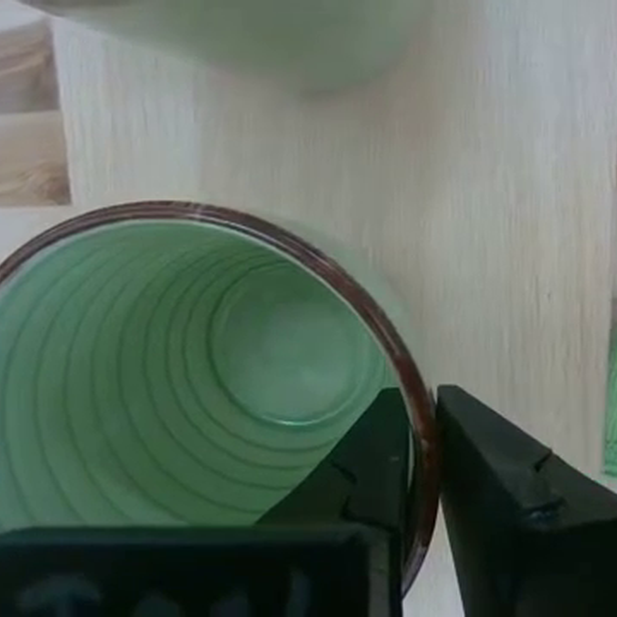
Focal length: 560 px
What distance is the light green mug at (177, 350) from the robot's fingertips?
Approximately 0.084 metres.
